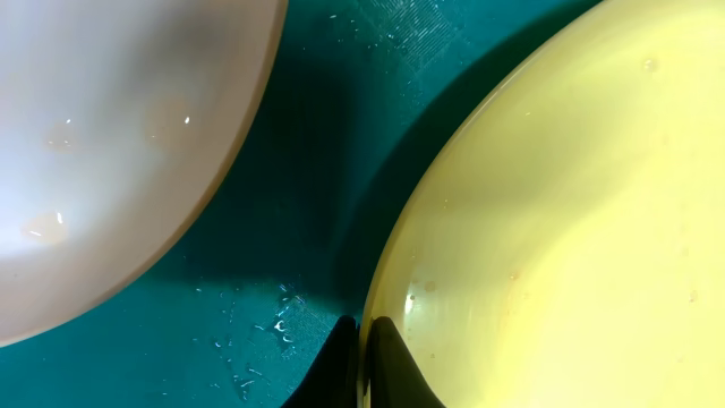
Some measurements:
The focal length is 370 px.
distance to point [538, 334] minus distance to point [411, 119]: 0.8 inches.
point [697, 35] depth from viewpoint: 3.5 inches.
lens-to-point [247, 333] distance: 4.2 inches.
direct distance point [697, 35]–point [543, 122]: 1.6 inches.
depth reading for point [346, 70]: 3.4 inches.
